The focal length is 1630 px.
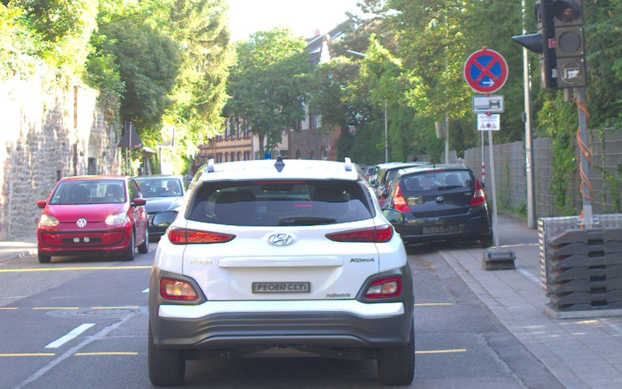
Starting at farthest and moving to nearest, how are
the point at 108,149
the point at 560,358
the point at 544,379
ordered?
the point at 108,149
the point at 560,358
the point at 544,379

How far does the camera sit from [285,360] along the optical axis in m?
11.2

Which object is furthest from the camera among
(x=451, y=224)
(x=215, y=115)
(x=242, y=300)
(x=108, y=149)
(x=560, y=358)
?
(x=215, y=115)

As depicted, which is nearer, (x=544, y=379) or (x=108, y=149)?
(x=544, y=379)

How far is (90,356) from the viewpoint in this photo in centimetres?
1315

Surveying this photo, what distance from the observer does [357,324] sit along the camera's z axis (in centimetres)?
1028

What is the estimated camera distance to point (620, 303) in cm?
1490

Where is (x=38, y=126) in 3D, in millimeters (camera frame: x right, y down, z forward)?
(-6172, -1540, 36840)

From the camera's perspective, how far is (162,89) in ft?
175

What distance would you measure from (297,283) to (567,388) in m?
2.06

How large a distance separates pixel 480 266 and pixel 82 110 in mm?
20799

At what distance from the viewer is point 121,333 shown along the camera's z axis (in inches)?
592

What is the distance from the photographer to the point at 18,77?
3526 centimetres

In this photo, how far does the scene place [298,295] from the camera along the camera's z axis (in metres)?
10.3

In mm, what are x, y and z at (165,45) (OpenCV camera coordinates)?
(-4790, -4853, 53541)

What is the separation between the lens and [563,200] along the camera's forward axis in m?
34.3

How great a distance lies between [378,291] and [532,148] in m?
31.3

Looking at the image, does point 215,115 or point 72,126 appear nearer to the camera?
point 72,126

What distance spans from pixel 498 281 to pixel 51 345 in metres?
7.87

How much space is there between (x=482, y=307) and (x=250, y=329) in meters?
7.08

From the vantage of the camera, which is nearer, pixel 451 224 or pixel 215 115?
pixel 451 224

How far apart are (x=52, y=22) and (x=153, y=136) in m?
16.5

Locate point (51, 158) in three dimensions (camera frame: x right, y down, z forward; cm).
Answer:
(-610, -85, 3821)
